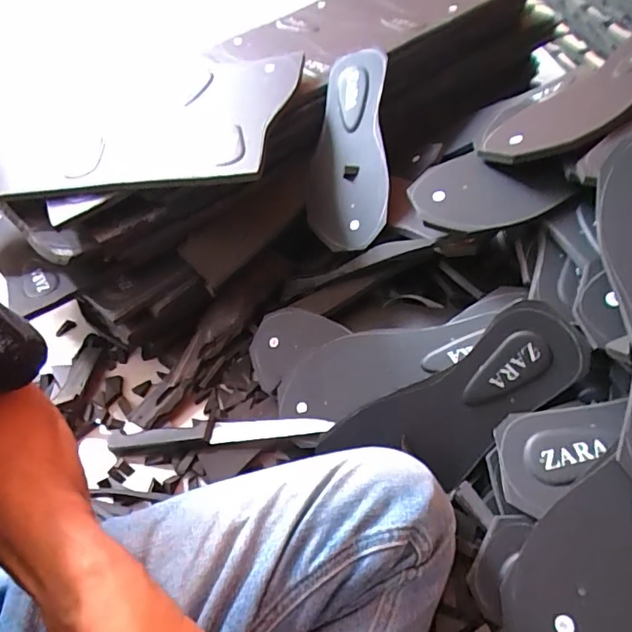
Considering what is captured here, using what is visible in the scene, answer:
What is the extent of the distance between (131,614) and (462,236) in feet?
1.266

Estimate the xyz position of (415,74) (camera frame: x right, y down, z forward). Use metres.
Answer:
(0.133, -0.323, 0.660)

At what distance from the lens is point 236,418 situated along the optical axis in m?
0.524

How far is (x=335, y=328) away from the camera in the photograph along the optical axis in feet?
1.692

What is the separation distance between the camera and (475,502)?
15.75 inches

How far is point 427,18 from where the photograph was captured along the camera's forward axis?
742mm

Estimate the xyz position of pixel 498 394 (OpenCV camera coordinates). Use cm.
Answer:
(15.1, 6.5, 40.7)

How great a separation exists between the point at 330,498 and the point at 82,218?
39.0cm

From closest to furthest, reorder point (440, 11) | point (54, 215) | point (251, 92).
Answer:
point (54, 215) → point (251, 92) → point (440, 11)

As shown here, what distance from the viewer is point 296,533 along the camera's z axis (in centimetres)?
32.9

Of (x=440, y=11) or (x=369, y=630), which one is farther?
(x=440, y=11)

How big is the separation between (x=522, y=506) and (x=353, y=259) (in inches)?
11.55

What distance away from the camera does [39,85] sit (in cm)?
83.1

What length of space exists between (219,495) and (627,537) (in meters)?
0.281

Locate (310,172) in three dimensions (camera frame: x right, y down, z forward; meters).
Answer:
(-0.007, -0.167, 0.572)

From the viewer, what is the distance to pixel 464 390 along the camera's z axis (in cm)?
41.6

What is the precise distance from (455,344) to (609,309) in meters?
0.126

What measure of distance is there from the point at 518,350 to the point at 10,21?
903mm

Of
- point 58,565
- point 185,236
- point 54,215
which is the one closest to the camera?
point 58,565

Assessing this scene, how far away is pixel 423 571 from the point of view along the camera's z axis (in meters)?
0.331

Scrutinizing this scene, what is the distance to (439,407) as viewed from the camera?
42.5cm

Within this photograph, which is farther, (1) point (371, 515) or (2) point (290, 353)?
(2) point (290, 353)
